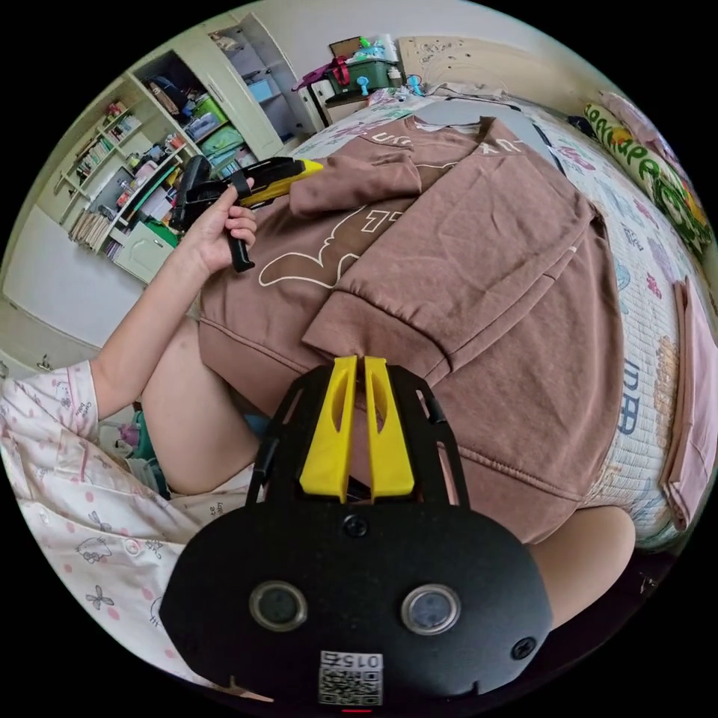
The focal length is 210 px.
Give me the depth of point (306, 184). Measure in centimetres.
22.6 centimetres

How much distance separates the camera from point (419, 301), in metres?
0.177 metres

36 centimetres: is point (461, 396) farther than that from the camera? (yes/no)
no

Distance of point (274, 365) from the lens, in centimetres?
21.7 centimetres

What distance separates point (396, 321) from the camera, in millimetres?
175 millimetres

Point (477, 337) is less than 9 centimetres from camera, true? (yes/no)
no

